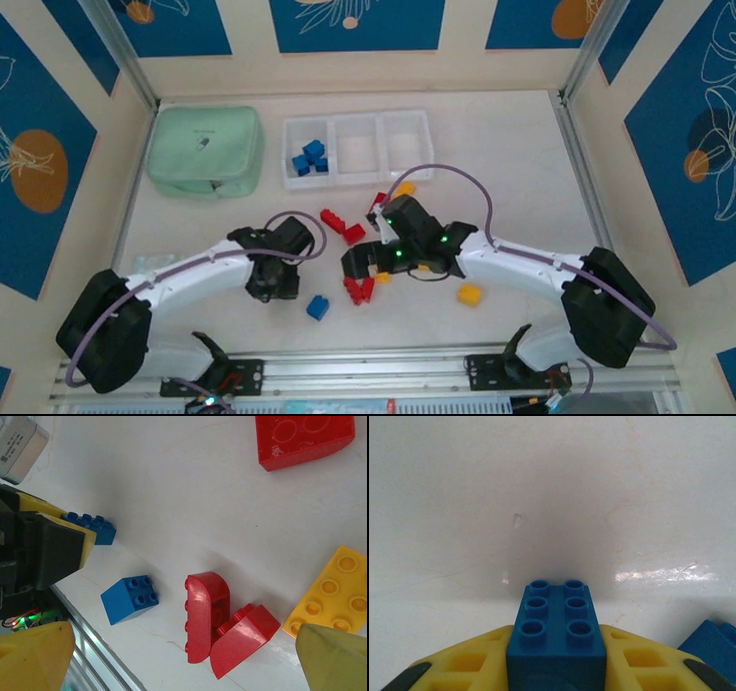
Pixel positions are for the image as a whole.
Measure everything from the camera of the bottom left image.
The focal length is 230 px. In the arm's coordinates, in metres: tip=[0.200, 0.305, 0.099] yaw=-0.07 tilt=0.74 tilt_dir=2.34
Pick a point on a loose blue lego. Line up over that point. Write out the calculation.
Loose blue lego: at (131, 598)
Where the gripper would land: (245, 602)
Error right in the image ≈ -0.094 m
Error up in the image ≈ -0.006 m
Image right, in the arm's axes = (cos(yaw), sin(yaw)) = (cos(-0.07), sin(-0.07)) = (0.998, -0.070)
Image up, in the arm's axes = (-sin(yaw), cos(yaw)) = (0.070, 0.998)
Move = error right × image right + error up × image up = -0.094 × (0.998, -0.070) + (-0.006) × (0.070, 0.998) = (-0.094, 0.001) m
New position = tip + move = (0.200, 0.305) + (-0.094, 0.001) = (0.106, 0.306) m
Length of the move = √((-0.094)² + 0.001²) = 0.094 m
Lined up already (within 0.02 m)? 0.094 ≥ 0.02, so no
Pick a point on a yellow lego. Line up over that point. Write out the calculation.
Yellow lego: at (329, 599)
Where the gripper would land: (245, 602)
Error right in the image ≈ 0.050 m
Error up in the image ≈ 0.007 m
Image right, in the arm's axes = (cos(yaw), sin(yaw)) = (cos(-0.07), sin(-0.07)) = (0.998, -0.070)
Image up, in the arm's axes = (-sin(yaw), cos(yaw)) = (0.070, 0.998)
Move = error right × image right + error up × image up = 0.050 × (0.998, -0.070) + 0.007 × (0.070, 0.998) = (0.050, 0.003) m
New position = tip + move = (0.200, 0.305) + (0.050, 0.003) = (0.250, 0.308) m
Length of the move = √(0.050² + 0.003²) = 0.050 m
Lined up already (within 0.02 m)? 0.050 ≥ 0.02, so no
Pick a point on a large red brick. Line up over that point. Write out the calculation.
Large red brick: at (304, 439)
Where the gripper would land: (245, 602)
Error right in the image ≈ 0.037 m
Error up in the image ≈ 0.099 m
Image right, in the arm's axes = (cos(yaw), sin(yaw)) = (cos(-0.07), sin(-0.07)) = (0.998, -0.070)
Image up, in the arm's axes = (-sin(yaw), cos(yaw)) = (0.070, 0.998)
Move = error right × image right + error up × image up = 0.037 × (0.998, -0.070) + 0.099 × (0.070, 0.998) = (0.044, 0.096) m
New position = tip + move = (0.200, 0.305) + (0.044, 0.096) = (0.244, 0.401) m
Length of the move = √(0.044² + 0.096²) = 0.106 m
Lined up already (within 0.02 m)? 0.106 ≥ 0.02, so no
